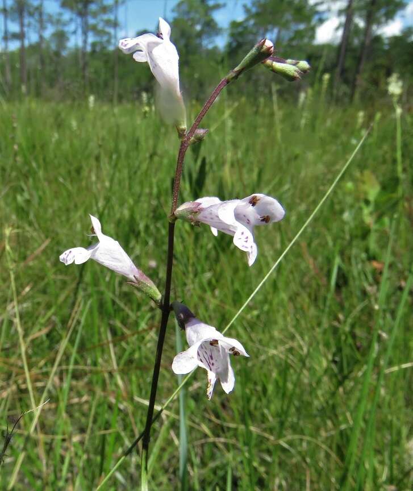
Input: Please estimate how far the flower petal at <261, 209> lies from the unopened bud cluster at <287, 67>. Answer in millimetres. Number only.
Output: 30
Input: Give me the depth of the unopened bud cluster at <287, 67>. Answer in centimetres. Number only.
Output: 13.9
